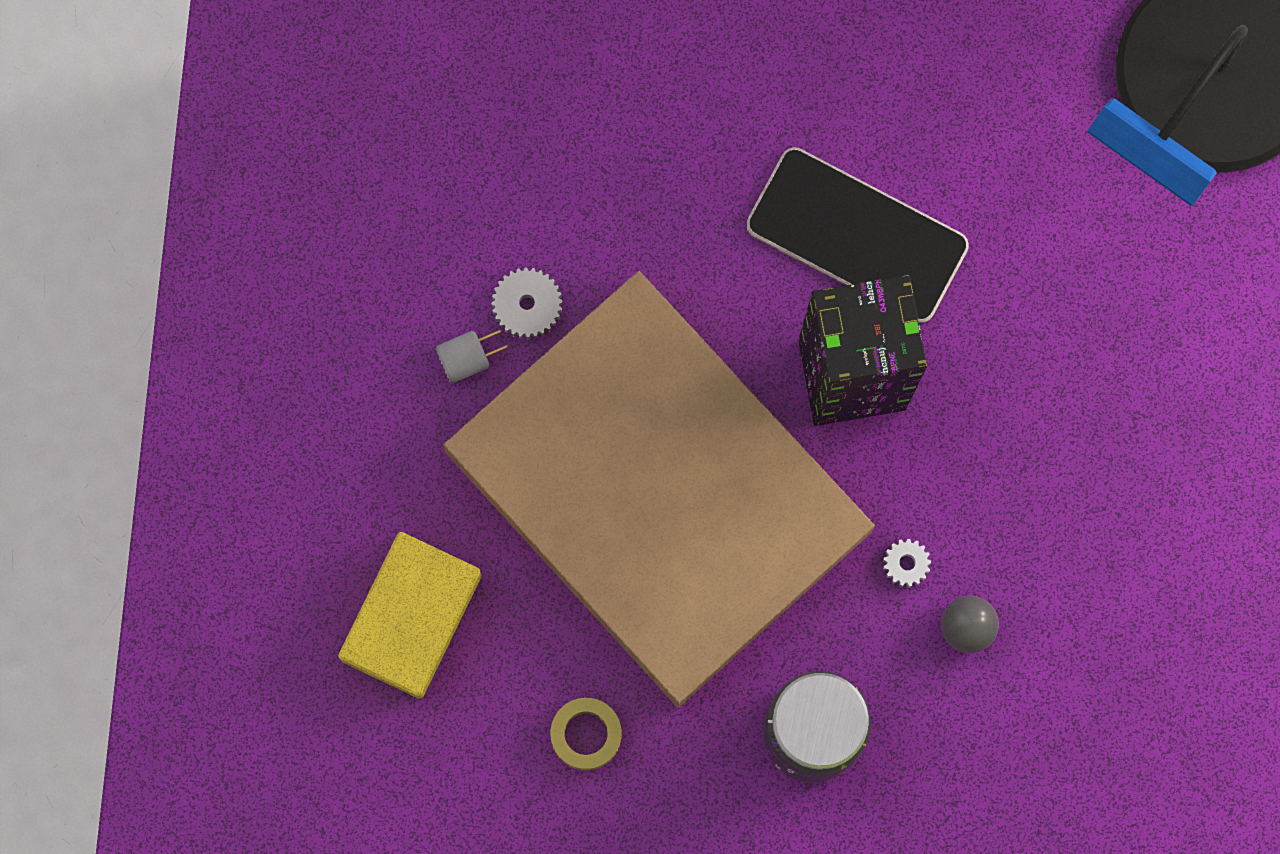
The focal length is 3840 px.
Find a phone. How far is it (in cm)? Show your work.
Location: (854, 230)
Edges: (765, 187), (949, 283)
Apparent size = √((949 - 765)² + (283 - 187)²) = 208 px
Physical size ≈ 15.7 cm
Depth = focal length · physical size / apparent size = 3840 · 15.7 / 208 = 289.8 cm
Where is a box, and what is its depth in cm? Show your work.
Location: (658, 488)
Edges: (540, 358), (777, 617)
Apparent size = √((777 - 540)² + (617 - 358)²) = 351 px
Physical size ≈ 26.0 cm
Depth = focal length · physical size / apparent size = 3840 · 26.0 / 351 = 284.4 cm
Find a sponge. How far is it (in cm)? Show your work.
Location: (410, 615)
Edges: (379, 679), (441, 551)
Apparent size = √((441 - 379)² + (679 - 551)²) = 142 px
Physical size ≈ 10.5 cm
Depth = focal length · physical size / apparent size = 3840 · 10.5 / 142 = 283.9 cm
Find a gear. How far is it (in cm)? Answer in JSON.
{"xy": [912, 553], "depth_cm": 285.8}
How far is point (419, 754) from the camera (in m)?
2.842
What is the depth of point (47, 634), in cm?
373.0
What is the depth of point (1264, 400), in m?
2.890
